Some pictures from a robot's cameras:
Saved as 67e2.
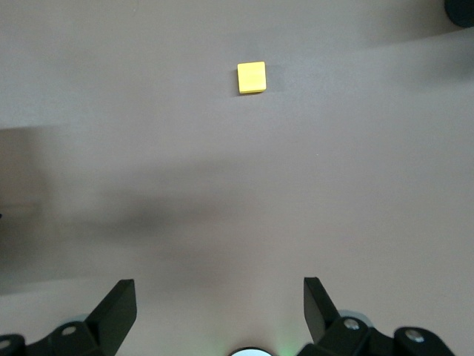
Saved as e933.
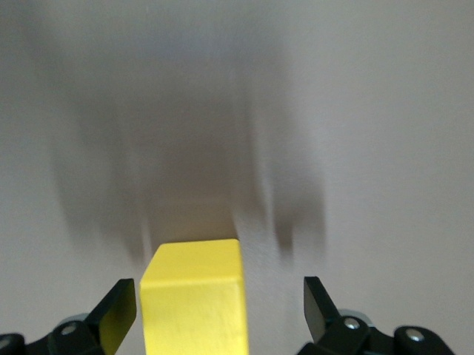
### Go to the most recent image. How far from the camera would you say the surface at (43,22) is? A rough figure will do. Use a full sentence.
The distance from the camera to the surface at (43,22) is 0.14 m.

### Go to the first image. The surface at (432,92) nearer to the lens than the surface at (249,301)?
yep

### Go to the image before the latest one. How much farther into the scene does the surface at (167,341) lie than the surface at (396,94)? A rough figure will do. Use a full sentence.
Behind the surface at (396,94), at a greater camera distance, sits the surface at (167,341), by 0.13 m.

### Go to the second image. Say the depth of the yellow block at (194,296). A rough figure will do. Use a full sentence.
The depth of the yellow block at (194,296) is 0.12 m.

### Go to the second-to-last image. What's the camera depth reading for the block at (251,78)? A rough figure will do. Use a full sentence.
The block at (251,78) sits 0.51 m from the camera.

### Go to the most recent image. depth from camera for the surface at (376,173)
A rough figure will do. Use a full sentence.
The z-distance from the camera to the surface at (376,173) is 0.17 m.

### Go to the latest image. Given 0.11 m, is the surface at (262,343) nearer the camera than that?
nope

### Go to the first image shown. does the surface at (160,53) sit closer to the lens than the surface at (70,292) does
yep

